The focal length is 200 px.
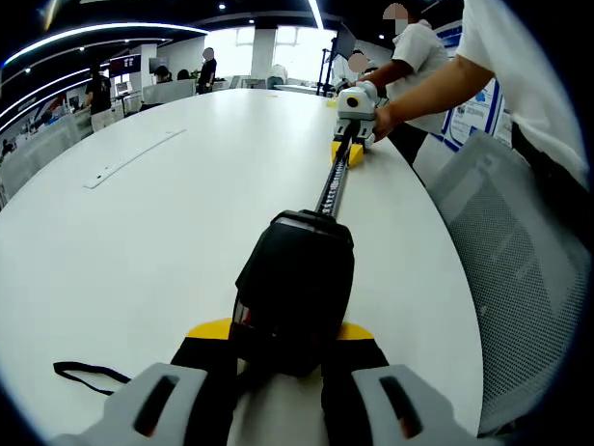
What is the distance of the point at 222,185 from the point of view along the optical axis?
24.9cm

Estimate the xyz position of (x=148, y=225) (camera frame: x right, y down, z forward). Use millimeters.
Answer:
(-160, 1, 177)

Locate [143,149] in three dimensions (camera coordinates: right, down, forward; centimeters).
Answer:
(-33.5, -16.6, 33.0)

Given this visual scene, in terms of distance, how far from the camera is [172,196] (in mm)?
219

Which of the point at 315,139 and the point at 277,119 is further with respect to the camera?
the point at 277,119

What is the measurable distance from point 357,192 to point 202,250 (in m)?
0.22

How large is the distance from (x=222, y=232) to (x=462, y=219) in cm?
37.3

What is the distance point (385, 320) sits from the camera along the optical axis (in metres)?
0.14

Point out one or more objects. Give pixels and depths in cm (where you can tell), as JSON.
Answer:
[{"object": "case", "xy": [295, 287], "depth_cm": 7.0}, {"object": "mesh chair", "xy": [528, 273]}]

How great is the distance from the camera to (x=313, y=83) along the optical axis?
14.462ft

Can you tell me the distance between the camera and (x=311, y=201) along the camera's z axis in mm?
250

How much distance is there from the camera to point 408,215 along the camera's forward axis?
265 mm

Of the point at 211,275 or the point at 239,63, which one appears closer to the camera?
the point at 211,275

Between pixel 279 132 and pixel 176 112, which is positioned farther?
pixel 176 112

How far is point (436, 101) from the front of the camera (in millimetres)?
318

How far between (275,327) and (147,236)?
0.18 m

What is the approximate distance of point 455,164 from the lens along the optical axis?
0.31 metres

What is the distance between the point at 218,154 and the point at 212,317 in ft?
0.93
